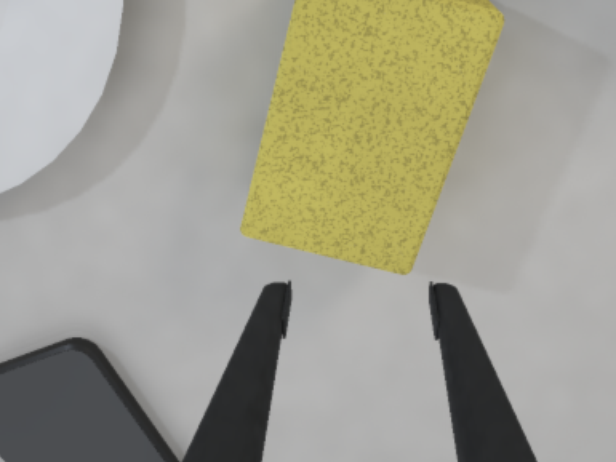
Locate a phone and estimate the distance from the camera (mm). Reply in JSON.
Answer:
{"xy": [76, 446], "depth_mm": 348}

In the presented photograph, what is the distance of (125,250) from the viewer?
30.4 cm

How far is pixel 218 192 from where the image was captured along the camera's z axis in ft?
0.946

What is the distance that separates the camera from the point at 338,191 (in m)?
0.247

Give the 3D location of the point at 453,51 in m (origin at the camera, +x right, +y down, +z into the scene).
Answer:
(0.046, -0.057, 0.222)

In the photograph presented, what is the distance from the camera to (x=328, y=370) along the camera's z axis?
12.94 inches

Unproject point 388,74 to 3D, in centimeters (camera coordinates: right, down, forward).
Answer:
(2.6, -5.1, 22.7)

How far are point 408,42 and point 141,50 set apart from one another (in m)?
0.102

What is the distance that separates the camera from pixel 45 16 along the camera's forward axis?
248 millimetres

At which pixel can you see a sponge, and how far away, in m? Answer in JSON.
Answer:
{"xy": [367, 111], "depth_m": 0.233}

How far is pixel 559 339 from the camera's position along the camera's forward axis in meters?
0.314

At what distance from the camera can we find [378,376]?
1.079 ft

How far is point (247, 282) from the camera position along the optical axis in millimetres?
308
